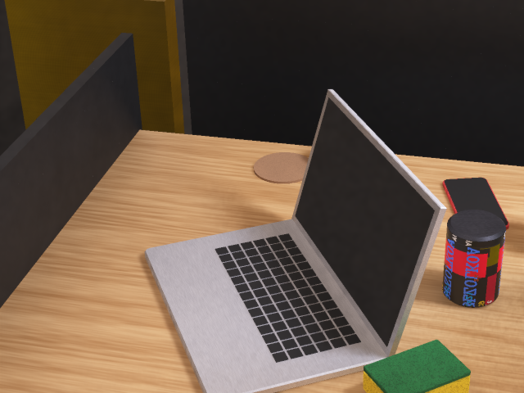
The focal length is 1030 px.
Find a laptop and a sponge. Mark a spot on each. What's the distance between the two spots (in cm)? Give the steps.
Laptop: at (307, 271), depth ≈ 139.7 cm
Sponge: at (418, 372), depth ≈ 118.0 cm
Offset in the image plane ≈ 15.5 cm
Depth offset = 139.7 - 118.0 = 21.7 cm
Distance = √(offset in the image plane² + depth offset²) = √(15.5² + 21.7²) = 26.7 cm
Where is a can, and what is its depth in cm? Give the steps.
Pixel: (473, 258)
Edge pixels: (468, 306), (478, 210)
Apparent size = √((478 - 468)² + (306 - 210)²) = 97 px
Real size ≈ 12.5 cm
Distance from the camera = focal length × real size / apparent size = 1030 × 12.5 / 97 = 132.7 cm
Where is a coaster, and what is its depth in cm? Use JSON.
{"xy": [281, 168], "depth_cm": 166.4}
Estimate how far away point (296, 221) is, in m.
1.500
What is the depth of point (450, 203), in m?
1.557
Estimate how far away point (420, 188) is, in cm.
119.3
